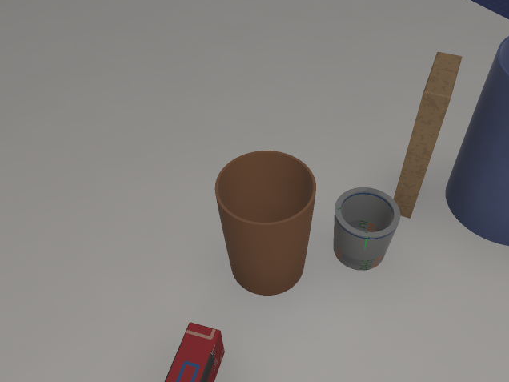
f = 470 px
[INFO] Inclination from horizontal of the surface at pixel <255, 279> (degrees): 87
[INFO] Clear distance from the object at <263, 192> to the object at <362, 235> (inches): 0.7
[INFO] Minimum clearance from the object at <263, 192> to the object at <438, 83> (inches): 2.8
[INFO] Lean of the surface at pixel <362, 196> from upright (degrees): 4
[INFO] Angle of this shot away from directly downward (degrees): 42
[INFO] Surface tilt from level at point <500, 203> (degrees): 89
